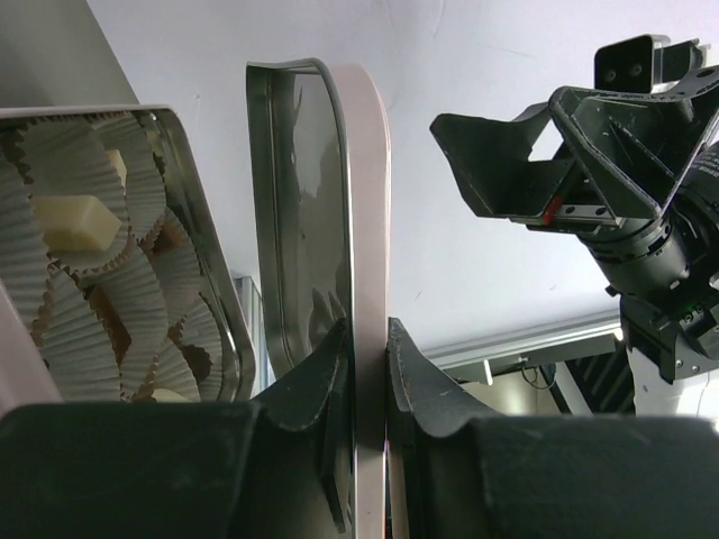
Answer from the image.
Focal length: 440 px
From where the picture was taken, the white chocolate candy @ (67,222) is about 0.173 m away.
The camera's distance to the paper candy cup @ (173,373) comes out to 0.230 m.
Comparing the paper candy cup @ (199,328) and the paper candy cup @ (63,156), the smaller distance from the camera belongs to the paper candy cup @ (63,156).
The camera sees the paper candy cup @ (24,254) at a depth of 0.175 m.
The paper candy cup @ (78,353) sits 0.182 m from the camera.
